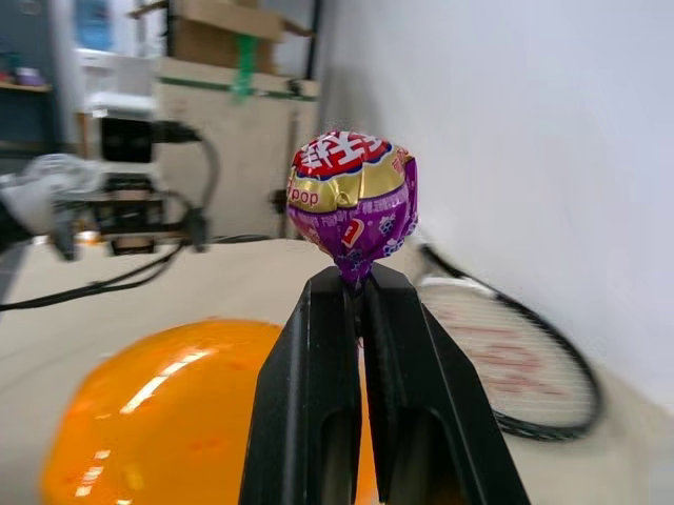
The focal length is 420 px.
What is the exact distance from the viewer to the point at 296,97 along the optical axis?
920 mm

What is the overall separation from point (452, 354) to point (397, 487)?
2.3 cm

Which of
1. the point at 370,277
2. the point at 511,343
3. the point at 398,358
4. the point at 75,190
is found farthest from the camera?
the point at 511,343

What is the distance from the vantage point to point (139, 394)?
0.18 meters

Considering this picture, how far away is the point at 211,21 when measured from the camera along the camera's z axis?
2.676ft

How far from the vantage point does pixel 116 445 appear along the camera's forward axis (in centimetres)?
17.0

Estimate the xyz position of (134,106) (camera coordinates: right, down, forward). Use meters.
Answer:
(-0.157, -0.116, 0.335)

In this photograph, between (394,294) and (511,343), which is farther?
(511,343)

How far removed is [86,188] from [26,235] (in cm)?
7.1

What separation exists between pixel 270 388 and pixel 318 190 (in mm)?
39

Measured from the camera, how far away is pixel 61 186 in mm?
314

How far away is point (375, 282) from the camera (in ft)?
0.29

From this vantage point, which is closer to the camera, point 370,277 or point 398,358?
point 398,358

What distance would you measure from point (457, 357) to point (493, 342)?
58.4cm

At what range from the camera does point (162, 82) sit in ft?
2.81

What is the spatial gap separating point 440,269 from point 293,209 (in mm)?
756

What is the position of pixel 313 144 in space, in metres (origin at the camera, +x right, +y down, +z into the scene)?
(-0.003, -0.023, 0.091)

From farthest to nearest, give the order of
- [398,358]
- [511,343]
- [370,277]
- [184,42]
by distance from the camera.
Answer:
[184,42], [511,343], [370,277], [398,358]

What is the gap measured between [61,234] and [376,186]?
0.33m

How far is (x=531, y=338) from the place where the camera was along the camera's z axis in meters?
0.62

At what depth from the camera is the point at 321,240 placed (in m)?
0.09

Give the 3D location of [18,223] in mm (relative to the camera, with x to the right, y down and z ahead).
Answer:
(-244, -21, 326)

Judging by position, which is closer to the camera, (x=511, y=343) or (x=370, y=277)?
(x=370, y=277)
